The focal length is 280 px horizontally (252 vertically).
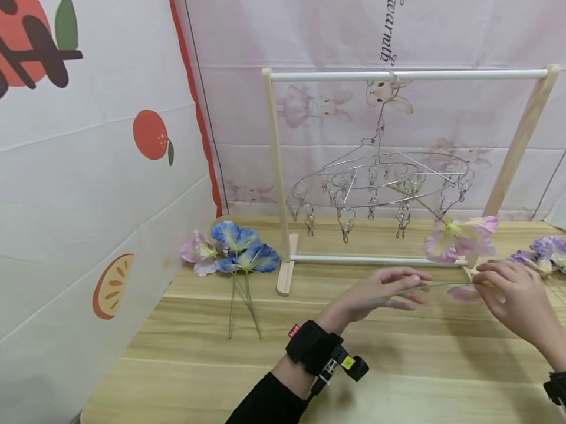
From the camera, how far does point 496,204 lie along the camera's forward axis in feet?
1.635

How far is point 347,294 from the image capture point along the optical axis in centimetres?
38.2

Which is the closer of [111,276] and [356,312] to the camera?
[356,312]

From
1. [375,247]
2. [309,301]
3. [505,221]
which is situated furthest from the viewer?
[505,221]

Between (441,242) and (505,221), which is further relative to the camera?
(505,221)

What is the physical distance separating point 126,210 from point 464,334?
649 millimetres

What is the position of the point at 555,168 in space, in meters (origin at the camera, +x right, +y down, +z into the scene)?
(0.714, -0.127, 0.667)

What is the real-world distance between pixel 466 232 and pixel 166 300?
606 mm

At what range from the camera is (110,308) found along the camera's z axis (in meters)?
0.497

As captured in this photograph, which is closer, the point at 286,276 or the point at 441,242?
the point at 441,242

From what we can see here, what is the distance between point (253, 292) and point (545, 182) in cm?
82.3

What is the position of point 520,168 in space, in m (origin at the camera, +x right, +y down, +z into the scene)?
(0.641, -0.131, 0.696)

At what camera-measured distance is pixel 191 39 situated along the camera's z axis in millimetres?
654

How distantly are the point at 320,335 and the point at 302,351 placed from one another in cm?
3.0

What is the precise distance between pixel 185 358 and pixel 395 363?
1.154 feet

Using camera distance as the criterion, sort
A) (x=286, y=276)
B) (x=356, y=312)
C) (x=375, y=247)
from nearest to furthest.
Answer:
(x=356, y=312)
(x=286, y=276)
(x=375, y=247)

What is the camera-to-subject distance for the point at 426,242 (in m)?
0.501

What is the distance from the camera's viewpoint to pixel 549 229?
719 mm

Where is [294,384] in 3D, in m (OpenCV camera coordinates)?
(0.014, 0.235, 0.348)

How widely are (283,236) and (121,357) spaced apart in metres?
0.364

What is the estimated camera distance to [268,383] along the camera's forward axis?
36.0 centimetres

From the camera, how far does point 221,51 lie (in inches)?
26.31

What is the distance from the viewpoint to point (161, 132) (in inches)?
23.46
